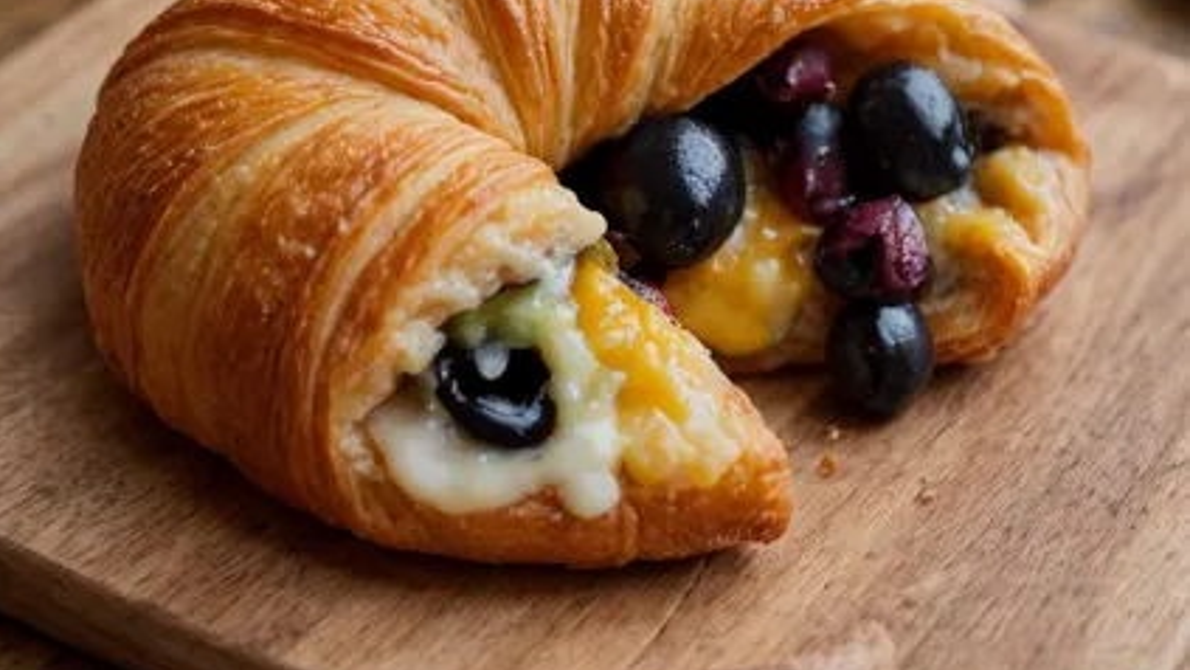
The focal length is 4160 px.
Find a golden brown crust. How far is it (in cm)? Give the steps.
Pixel: (451, 156)
Edge pixels: (88, 266), (1025, 46)
Span in the image = sqrt((1025 - 88)^2 + (266 - 46)^2) = 962 px
True span ≈ 12.7 cm
Distance from the camera = focal length * true span / span in the image = 4160 * 12.7 / 962 = 54.9 cm
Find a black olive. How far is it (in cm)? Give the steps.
Pixel: (670, 190)
Edge pixels: (642, 122), (704, 257)
Span in the image = sqrt((704 - 642)^2 + (257 - 122)^2) = 149 px
True span ≈ 2.0 cm
Distance from the camera = focal length * true span / span in the image = 4160 * 2.0 / 149 = 55.8 cm
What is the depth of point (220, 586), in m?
0.53
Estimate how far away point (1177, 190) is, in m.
0.59
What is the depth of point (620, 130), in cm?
55.9
